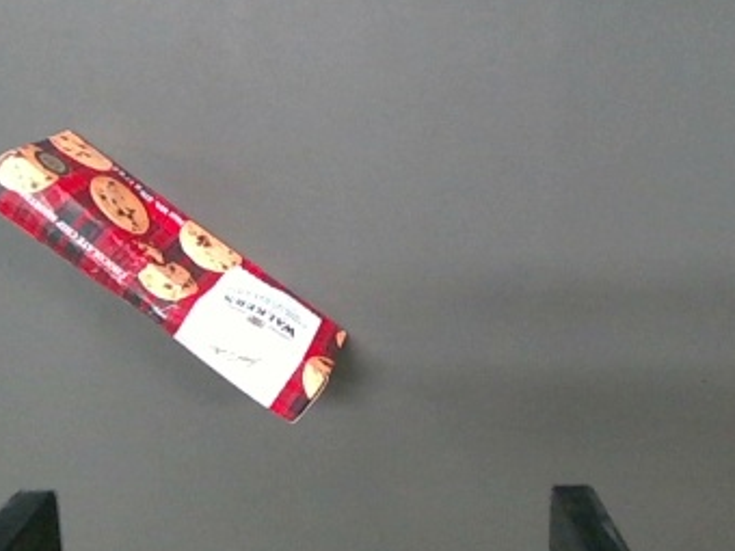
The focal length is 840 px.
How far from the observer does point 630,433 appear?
590mm

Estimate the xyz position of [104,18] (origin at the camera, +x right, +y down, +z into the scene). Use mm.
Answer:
(-167, -164, 522)

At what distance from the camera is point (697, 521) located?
60.9cm

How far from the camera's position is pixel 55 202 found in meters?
0.482

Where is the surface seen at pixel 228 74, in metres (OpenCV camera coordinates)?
(-0.090, -0.129, 0.531)

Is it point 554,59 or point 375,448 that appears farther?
point 375,448

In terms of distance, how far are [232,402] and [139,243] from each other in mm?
145

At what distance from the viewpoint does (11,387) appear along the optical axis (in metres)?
0.576

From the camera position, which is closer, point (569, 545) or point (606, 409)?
point (569, 545)

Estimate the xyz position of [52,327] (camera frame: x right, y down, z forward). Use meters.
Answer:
(-0.212, 0.035, 0.567)

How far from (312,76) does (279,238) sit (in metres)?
0.108

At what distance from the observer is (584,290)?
22.22 inches

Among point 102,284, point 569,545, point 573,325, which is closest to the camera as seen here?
point 569,545

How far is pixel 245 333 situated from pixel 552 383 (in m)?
0.218

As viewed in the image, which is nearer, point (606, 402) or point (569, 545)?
point (569, 545)

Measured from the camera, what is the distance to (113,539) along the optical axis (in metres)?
0.606

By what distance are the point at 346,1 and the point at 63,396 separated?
0.327 m

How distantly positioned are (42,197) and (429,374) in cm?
27.4

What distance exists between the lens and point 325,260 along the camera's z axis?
55.9 cm

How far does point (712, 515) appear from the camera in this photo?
60.7 cm

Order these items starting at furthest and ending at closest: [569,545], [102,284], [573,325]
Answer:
[573,325] → [102,284] → [569,545]

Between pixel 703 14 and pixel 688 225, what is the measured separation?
136 mm

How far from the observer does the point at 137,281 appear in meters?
0.490
